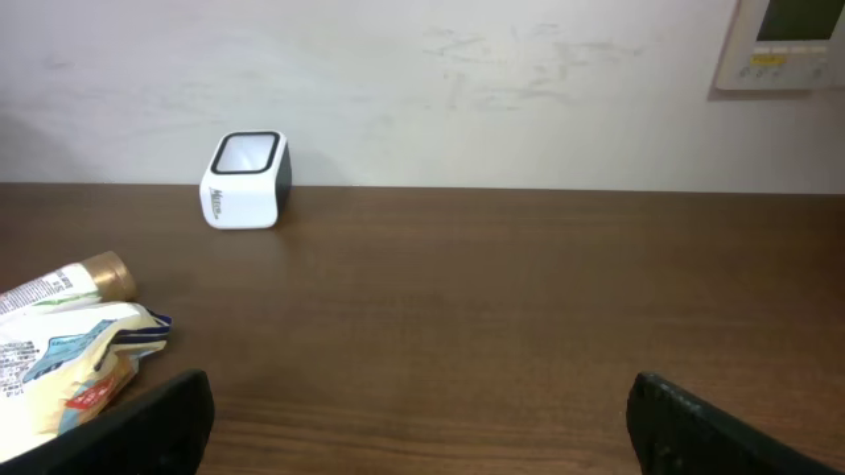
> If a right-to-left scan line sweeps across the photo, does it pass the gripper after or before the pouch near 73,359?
before
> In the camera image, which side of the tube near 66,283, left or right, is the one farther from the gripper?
left
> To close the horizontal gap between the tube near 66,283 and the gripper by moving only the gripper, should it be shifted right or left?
left
